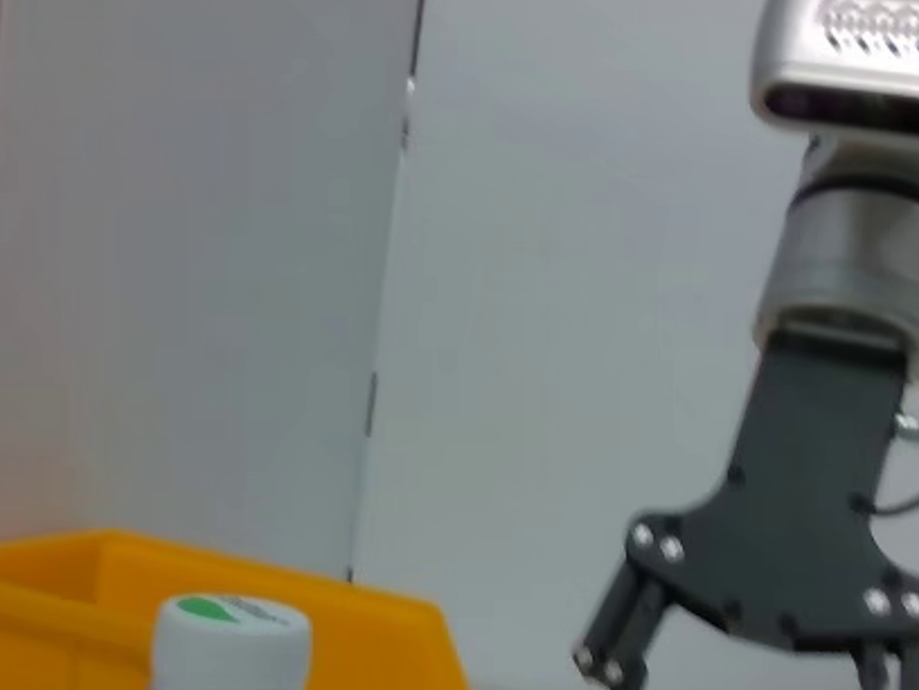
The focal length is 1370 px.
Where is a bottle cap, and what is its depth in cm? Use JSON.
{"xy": [230, 657], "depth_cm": 26.5}
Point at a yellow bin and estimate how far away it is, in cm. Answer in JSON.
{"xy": [25, 630], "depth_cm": 52.2}
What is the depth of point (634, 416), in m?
0.88
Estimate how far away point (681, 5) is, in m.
0.86
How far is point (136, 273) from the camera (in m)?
0.68
